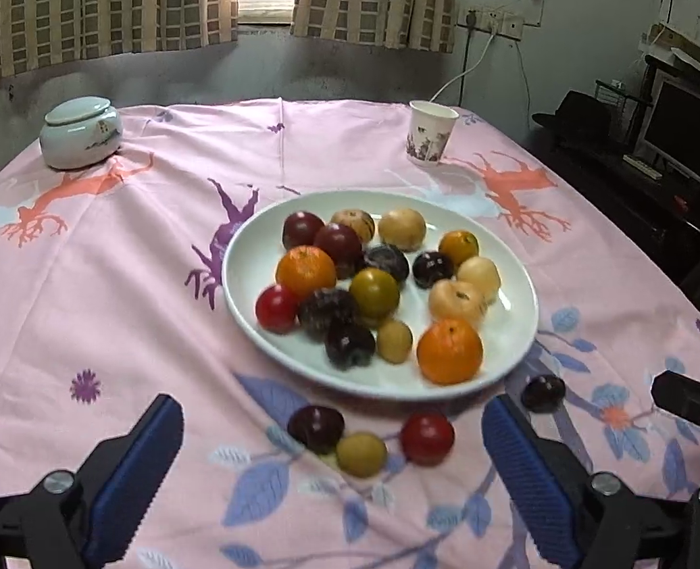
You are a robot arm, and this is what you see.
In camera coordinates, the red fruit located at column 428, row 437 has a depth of 0.22m.
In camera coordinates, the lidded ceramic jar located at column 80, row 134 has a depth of 0.47m.
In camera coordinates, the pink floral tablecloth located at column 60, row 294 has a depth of 0.30m.
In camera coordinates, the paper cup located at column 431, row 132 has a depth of 0.55m.
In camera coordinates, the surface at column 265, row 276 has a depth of 0.34m.
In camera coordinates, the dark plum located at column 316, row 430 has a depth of 0.22m.
